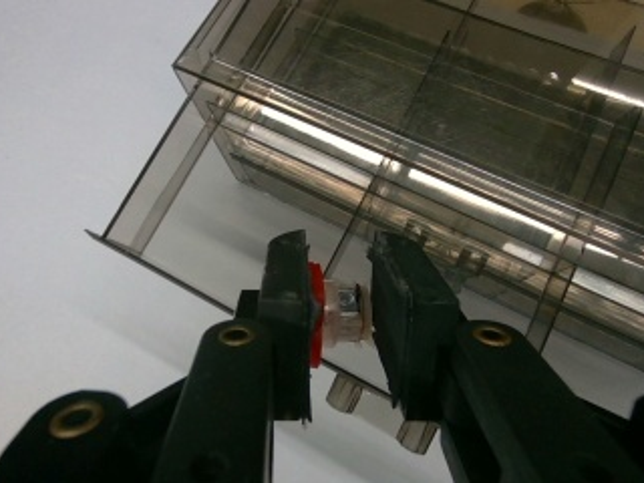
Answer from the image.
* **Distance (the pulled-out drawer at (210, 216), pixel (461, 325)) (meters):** 0.197
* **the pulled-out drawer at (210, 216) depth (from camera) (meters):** 0.249
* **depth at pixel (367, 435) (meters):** 0.213
